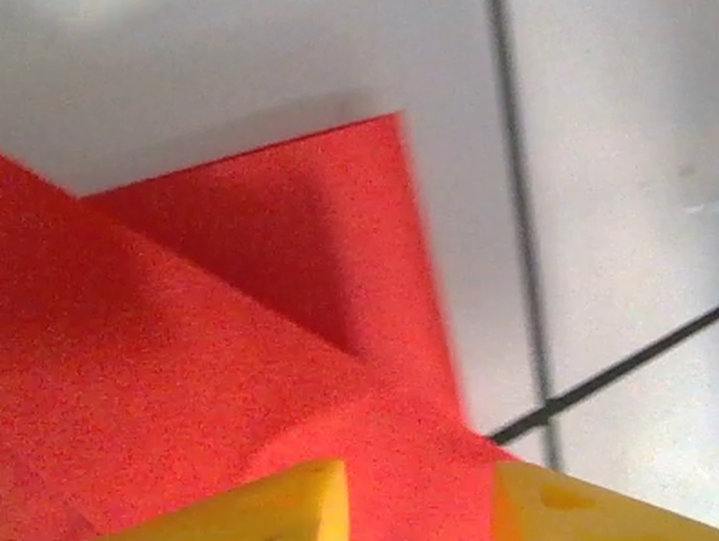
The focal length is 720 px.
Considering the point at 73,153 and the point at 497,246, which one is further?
the point at 497,246

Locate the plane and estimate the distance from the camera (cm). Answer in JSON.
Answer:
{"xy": [102, 341], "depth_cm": 9.5}

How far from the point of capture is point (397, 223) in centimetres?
12.2

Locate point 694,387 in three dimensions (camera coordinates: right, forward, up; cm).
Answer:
(8.9, 18.6, -3.1)

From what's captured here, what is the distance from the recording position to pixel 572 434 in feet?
0.513

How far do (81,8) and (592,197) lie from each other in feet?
0.358

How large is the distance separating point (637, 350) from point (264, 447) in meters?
0.100

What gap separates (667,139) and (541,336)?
0.064 m

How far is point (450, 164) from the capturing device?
130 mm

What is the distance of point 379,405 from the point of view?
0.121 m

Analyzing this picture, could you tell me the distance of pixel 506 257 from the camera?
0.461 ft

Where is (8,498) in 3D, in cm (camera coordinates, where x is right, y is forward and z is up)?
(-4.2, 9.1, -2.7)

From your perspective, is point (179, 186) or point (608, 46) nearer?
point (179, 186)

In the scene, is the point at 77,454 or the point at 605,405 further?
the point at 605,405

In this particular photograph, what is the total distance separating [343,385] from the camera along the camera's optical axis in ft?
0.382

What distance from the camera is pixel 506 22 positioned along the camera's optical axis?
13.6cm

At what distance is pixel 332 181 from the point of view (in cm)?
11.4

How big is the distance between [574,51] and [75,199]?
106 millimetres
